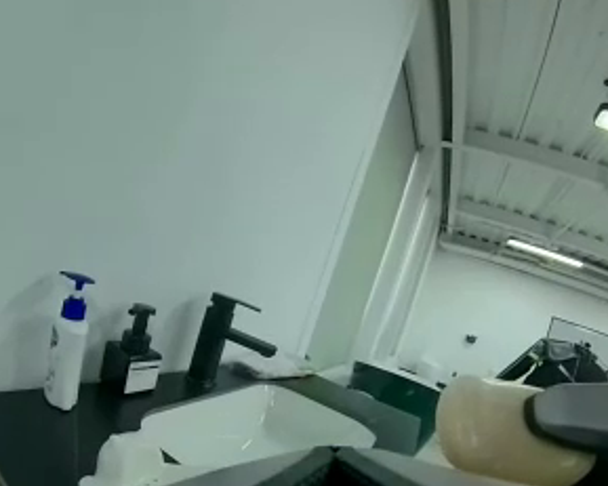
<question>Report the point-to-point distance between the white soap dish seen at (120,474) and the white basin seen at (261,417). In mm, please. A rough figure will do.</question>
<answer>Around 495 mm.</answer>
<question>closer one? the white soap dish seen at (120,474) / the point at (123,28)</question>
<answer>The white soap dish seen at (120,474) is in front.</answer>
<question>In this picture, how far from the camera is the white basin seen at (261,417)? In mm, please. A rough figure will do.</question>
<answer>Depth: 659 mm.</answer>
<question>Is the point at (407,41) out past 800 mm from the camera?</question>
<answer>Yes.</answer>
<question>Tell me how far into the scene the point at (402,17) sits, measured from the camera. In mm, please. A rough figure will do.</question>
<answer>It's 1226 mm away.</answer>
